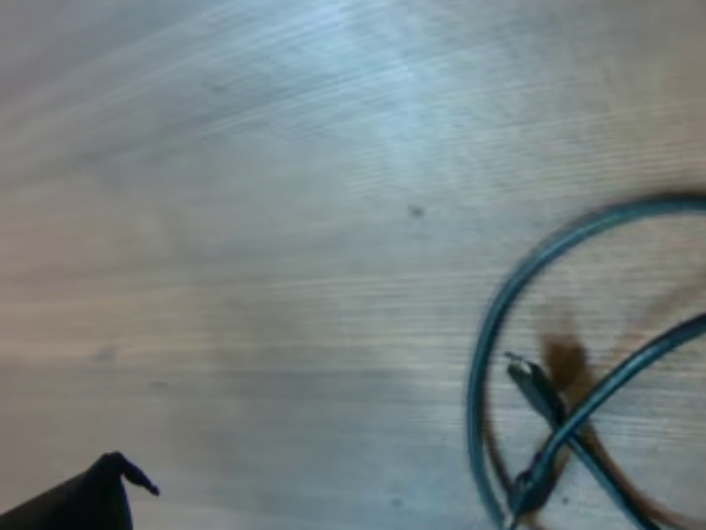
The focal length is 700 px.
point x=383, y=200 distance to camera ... 25.7 cm
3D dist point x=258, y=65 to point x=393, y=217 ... 7.9 cm
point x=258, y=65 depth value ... 27.2 cm
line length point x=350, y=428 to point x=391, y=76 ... 15.1 cm
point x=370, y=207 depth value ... 26.1 cm
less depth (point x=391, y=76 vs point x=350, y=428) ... point x=391, y=76
